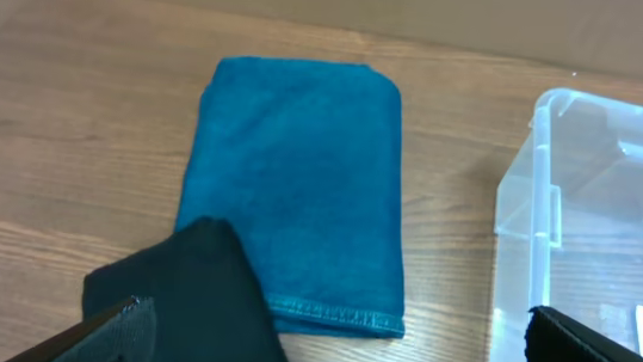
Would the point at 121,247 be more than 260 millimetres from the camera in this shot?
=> yes
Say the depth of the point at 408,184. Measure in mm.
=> 444 millimetres
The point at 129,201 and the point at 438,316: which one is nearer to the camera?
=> the point at 438,316
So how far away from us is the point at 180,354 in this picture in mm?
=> 297 millimetres
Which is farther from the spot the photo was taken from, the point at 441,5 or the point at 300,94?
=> the point at 441,5
